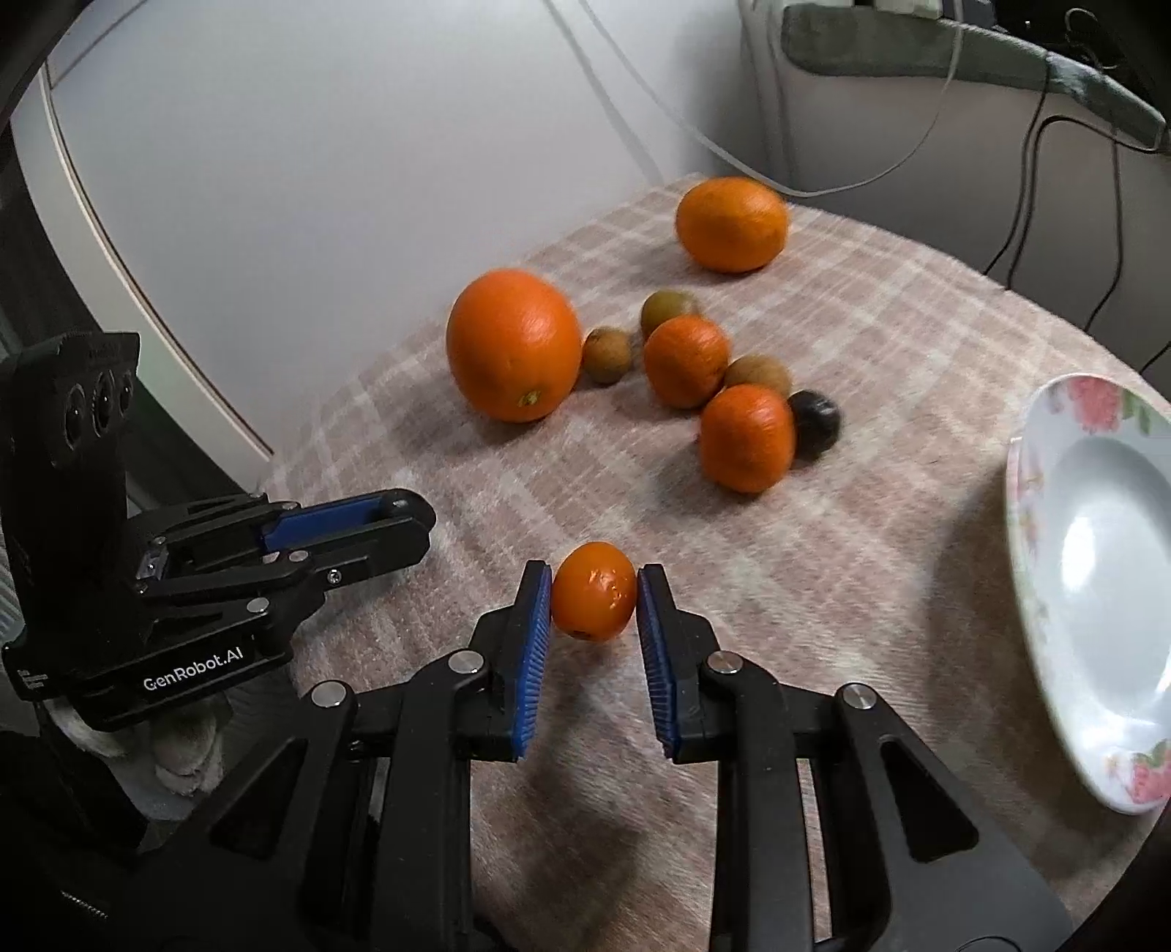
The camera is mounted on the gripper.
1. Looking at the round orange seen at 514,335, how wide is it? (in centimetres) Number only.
6.0
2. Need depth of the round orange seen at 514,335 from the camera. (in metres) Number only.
0.177
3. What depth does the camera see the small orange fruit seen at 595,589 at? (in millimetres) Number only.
114
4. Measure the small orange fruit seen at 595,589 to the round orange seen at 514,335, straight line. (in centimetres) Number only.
11.0
